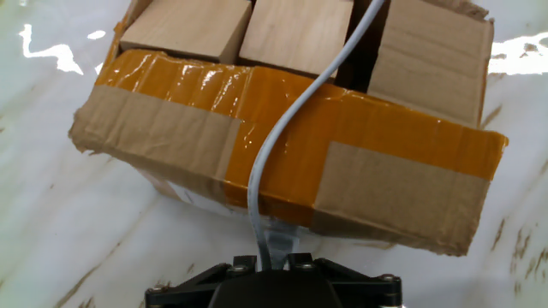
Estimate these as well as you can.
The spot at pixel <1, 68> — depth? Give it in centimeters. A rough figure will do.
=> 38 centimeters
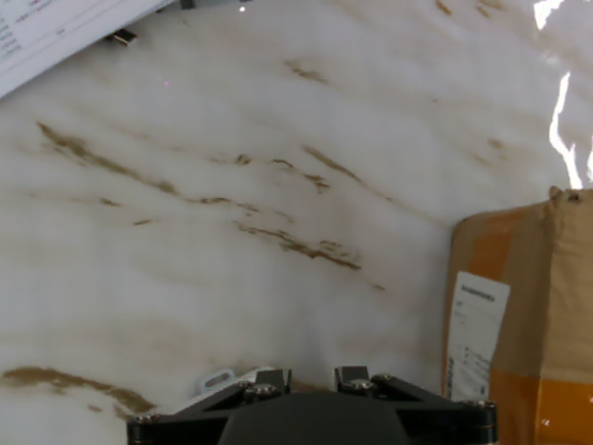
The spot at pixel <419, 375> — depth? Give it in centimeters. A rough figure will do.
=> 39 centimeters
